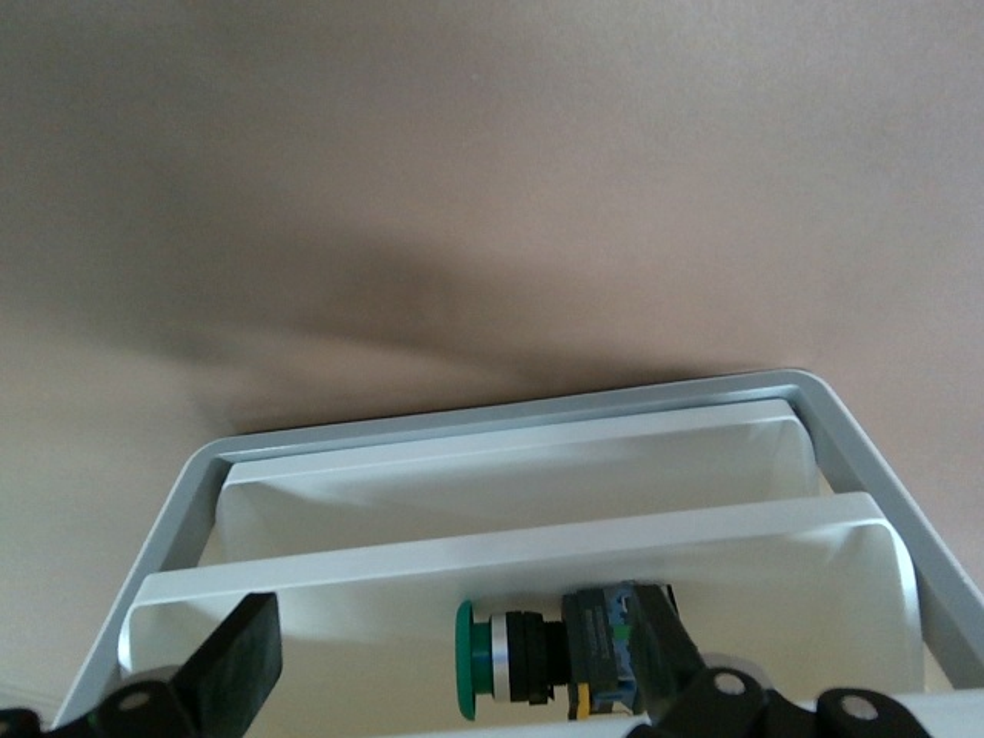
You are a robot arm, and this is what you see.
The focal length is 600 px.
Moving straight along its axis, the tool tip reaches the level of the green-capped button @ (523, 663) after 0.025 m.
Pointing the fingers straight at the green-capped button @ (523, 663) calls for a shift of 0.019 m to the right and 0.033 m down.
